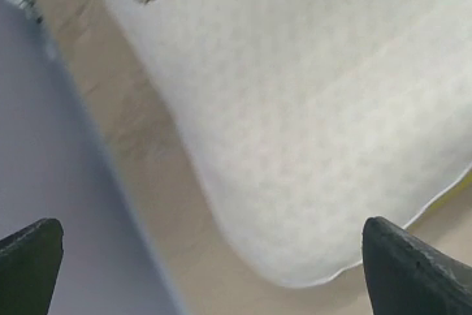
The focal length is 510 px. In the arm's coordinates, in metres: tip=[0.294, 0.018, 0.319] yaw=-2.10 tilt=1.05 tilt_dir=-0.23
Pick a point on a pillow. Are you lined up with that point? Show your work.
Pillow: at (376, 50)
Spot straight below the gripper: (371, 222)
Offset right in the image ≈ 0.008 m
Offset up in the image ≈ 0.119 m
Image right, in the arm's axes = (cos(yaw), sin(yaw)) = (cos(-2.10), sin(-2.10)) = (-0.505, -0.863)
Image up, in the arm's axes = (-sin(yaw), cos(yaw)) = (0.863, -0.505)
Move = offset right × image right + offset up × image up = 0.008 × (-0.505, -0.863) + 0.119 × (0.863, -0.505) = (0.099, -0.067) m
Target = tip + move = (0.294, 0.018) + (0.099, -0.067) = (0.393, -0.049) m
Distance to move = √(0.099² + (-0.067)²) = 0.120 m
Lined up (within 0.02 m)? 0.120 ≥ 0.02, so no
